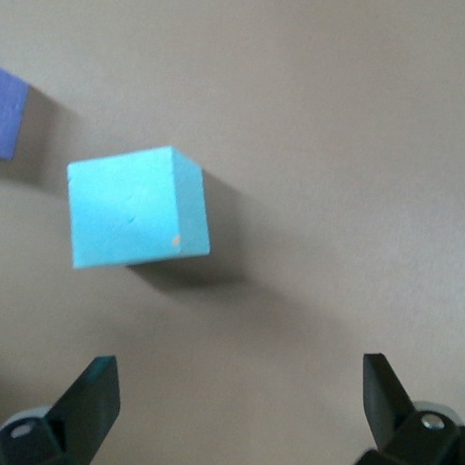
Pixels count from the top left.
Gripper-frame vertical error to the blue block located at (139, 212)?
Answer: 2.0 inches up
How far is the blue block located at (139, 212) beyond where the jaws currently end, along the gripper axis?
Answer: 2.6 inches
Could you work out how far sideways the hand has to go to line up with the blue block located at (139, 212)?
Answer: 2.3 inches to the left
